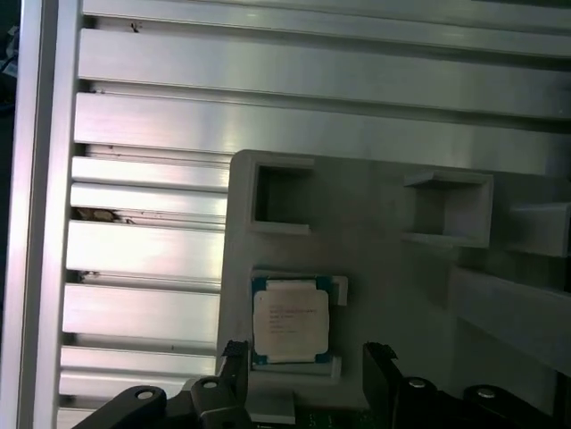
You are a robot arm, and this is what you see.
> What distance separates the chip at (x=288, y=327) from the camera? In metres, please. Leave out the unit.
0.202
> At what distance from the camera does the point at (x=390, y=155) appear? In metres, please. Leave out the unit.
0.222
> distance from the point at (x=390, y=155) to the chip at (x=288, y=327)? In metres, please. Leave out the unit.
0.122
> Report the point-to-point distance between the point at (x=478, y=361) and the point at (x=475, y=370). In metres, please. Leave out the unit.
0.006
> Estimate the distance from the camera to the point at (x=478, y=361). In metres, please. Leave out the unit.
0.221
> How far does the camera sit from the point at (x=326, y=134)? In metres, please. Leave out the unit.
0.221
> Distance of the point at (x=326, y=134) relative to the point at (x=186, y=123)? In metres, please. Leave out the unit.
0.088
